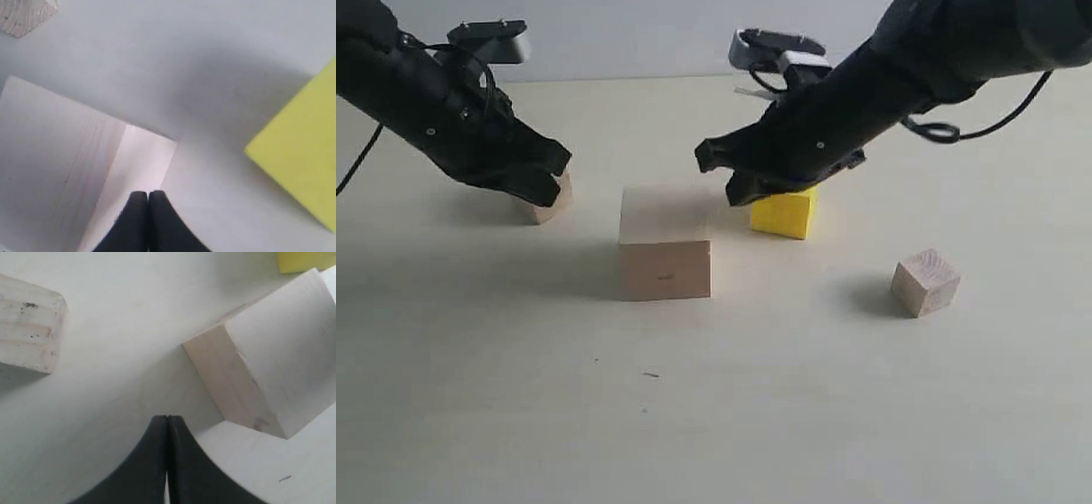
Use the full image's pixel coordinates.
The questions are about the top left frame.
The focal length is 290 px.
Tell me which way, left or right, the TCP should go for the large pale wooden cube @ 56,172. Hmm, left.
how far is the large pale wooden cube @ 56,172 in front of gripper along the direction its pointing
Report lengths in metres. 0.022 m or so.
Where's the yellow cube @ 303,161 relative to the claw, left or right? Right, no doubt.
